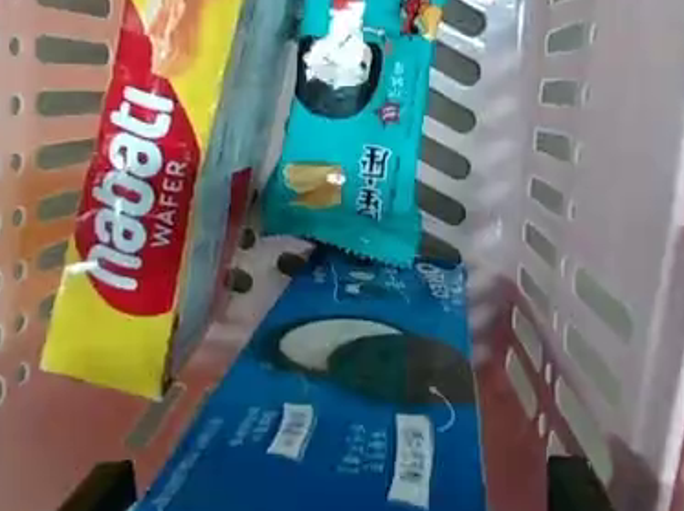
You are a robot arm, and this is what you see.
[request] What's the range from the camera to the spot at pixel <263, 352>? In metres, please. Digits only.
[reply] 0.179
[request] Depth reading at the spot at pixel <149, 152>? In metres, please. Digits only.
[reply] 0.183
[request] Please give distance of the yellow-orange pack at <173, 121> from the blue cookie pack at <321, 469>. In metres, please. Digits only.
[reply] 0.097
[request] In three-dimensional space, how far apart are the small teal box at <362, 65> and the spot at pixel <329, 453>? In metres, please. Digits only.
[reply] 0.139
[request] Which one is closer up, the small teal box at <362, 65> or the yellow-orange pack at <173, 121>?
[reply] yellow-orange pack
